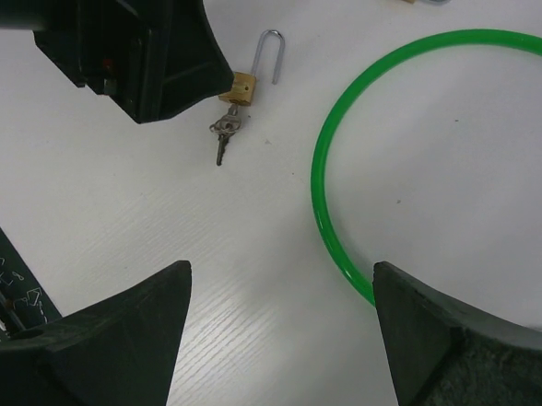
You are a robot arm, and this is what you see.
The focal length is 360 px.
Q1. How far must the fingertips go to be at the lock at (240, 96)? No need to be exact. Tell me briefly.
A1. Something like 9 in.

